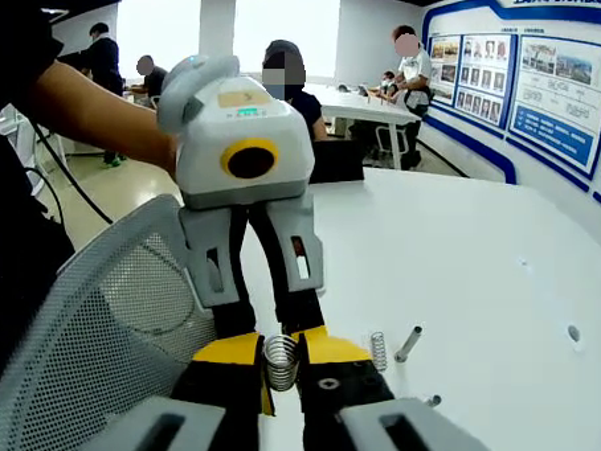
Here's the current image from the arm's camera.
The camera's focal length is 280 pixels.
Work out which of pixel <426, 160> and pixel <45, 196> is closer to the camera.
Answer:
pixel <45, 196>
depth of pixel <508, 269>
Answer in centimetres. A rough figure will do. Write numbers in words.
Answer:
forty-six centimetres
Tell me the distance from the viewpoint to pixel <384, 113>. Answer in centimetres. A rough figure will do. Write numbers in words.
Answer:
two hundred four centimetres
